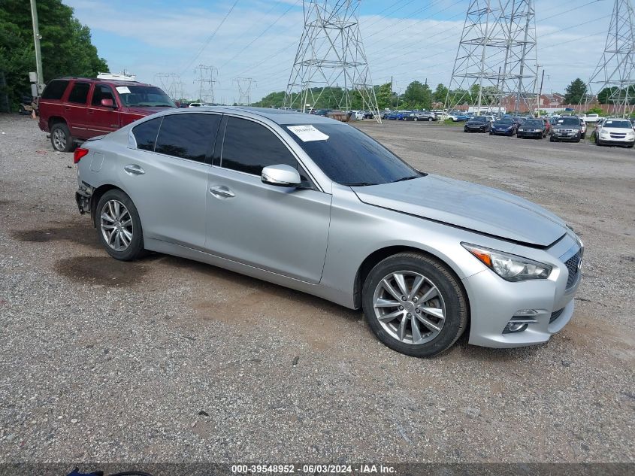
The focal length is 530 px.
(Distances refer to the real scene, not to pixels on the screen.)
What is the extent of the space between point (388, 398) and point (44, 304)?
2.99m

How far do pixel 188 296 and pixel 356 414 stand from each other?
86.2 inches

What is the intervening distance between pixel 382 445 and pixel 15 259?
449 cm

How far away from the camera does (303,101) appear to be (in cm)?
5006

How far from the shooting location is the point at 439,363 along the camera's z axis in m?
3.71

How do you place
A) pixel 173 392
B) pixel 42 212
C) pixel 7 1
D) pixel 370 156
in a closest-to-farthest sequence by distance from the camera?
pixel 173 392
pixel 370 156
pixel 42 212
pixel 7 1

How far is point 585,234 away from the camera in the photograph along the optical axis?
7863 mm

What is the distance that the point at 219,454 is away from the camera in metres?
2.69

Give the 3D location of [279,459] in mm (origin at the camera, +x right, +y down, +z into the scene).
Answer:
(-195, 1129, 2676)

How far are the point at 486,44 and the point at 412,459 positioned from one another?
245 feet

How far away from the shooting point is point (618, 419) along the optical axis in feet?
10.3

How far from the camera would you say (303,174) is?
13.8ft

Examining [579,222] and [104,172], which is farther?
[579,222]

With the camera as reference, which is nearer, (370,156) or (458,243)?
(458,243)

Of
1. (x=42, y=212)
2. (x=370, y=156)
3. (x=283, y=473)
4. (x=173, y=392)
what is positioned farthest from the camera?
(x=42, y=212)

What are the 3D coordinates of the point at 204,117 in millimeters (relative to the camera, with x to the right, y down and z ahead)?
(-1068, -1132, 4945)

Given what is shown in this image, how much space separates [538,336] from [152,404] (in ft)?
8.28

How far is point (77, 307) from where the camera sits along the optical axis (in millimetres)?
4359

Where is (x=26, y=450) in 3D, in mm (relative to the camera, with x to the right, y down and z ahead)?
(-1461, 1065, 2639)

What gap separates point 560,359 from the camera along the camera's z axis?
3.88 meters

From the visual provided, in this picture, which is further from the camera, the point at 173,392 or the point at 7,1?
the point at 7,1

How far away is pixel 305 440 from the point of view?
111 inches

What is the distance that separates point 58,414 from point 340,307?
2347mm
